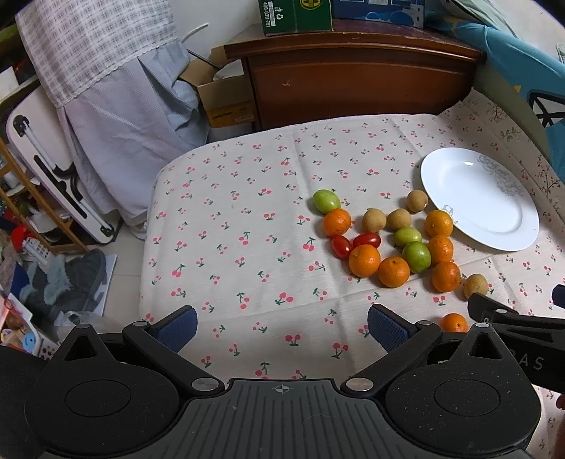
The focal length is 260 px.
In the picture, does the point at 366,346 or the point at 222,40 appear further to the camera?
the point at 222,40

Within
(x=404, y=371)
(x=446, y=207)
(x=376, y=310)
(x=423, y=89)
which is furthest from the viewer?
(x=423, y=89)

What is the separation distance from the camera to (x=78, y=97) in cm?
39.3

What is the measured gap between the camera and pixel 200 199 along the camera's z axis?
0.36 metres

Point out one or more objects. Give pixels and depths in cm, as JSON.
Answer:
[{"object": "plate", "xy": [480, 198], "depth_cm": 29.6}]

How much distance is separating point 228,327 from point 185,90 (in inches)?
22.13

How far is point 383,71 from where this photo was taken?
38.5cm

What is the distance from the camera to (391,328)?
0.11 meters

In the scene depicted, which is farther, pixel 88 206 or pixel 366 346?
pixel 88 206

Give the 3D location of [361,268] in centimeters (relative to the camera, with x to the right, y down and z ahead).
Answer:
(7.7, 2.4, 24.8)

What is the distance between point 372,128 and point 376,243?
255 millimetres

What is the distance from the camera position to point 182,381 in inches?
2.40

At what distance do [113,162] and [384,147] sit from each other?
60.8cm

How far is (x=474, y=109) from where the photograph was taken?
0.36m

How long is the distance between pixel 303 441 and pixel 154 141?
26.19 inches

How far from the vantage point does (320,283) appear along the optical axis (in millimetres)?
263

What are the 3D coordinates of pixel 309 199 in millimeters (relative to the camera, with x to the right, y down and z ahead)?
(34, -56, 333)

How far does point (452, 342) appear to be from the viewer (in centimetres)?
8.0
